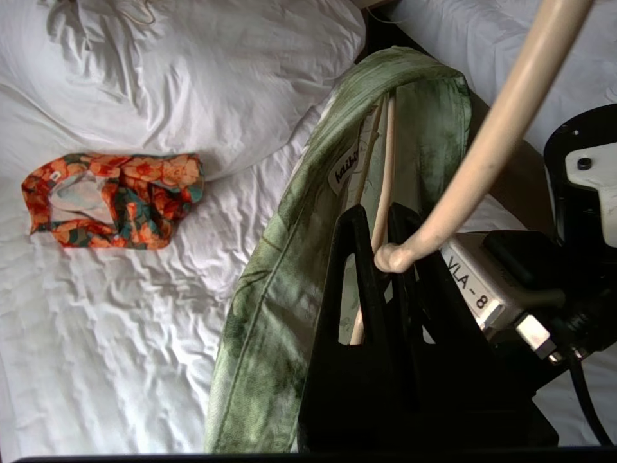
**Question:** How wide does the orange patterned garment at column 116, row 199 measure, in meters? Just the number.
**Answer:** 0.228

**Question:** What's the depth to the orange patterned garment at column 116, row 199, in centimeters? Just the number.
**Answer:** 96.6

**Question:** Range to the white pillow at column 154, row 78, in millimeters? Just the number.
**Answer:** 967

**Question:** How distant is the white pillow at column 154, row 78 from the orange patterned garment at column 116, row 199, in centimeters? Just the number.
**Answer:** 29.7

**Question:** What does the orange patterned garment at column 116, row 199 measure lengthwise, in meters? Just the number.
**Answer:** 0.444

